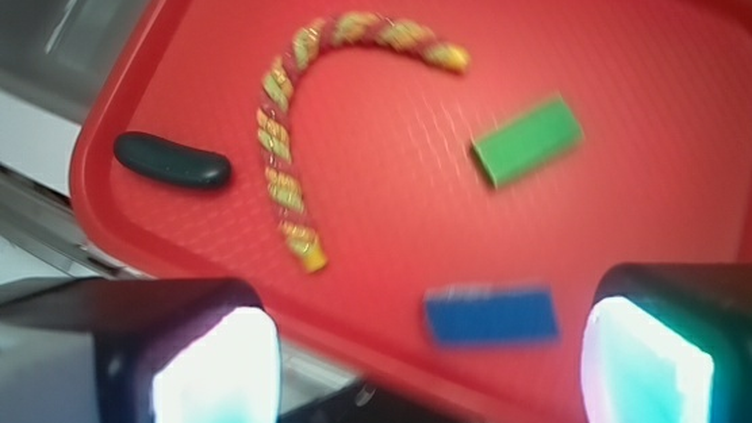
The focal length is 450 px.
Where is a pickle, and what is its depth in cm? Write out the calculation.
Pixel: (171, 162)
Endpoints: (166, 182), (177, 143)
Size in pixels = sqrt((177 - 166)**2 + (182 - 143)**2) = 41 px
Real size ~ 2.4 cm
Depth = focal length * real size / size in pixels = 450 * 2.4 / 41 = 26.3 cm
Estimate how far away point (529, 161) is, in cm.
26.2
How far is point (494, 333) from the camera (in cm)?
24.3
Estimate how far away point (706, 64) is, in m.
0.28
